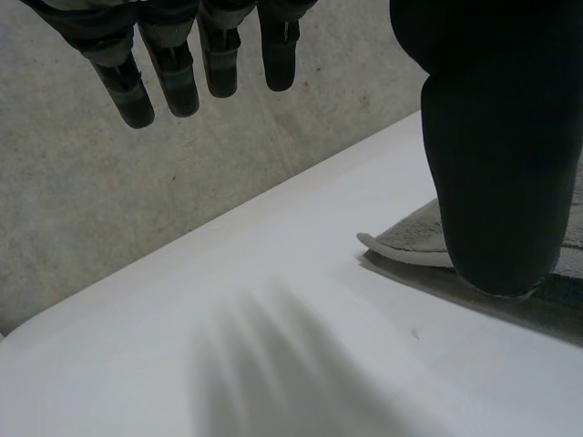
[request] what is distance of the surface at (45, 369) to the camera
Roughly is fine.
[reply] 15 inches.
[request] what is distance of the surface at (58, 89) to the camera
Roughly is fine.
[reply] 22 inches.
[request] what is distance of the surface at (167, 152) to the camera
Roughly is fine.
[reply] 25 inches.
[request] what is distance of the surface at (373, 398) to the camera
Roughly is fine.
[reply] 7 inches.
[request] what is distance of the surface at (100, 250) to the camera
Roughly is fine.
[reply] 24 inches.
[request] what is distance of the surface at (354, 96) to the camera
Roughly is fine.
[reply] 29 inches.
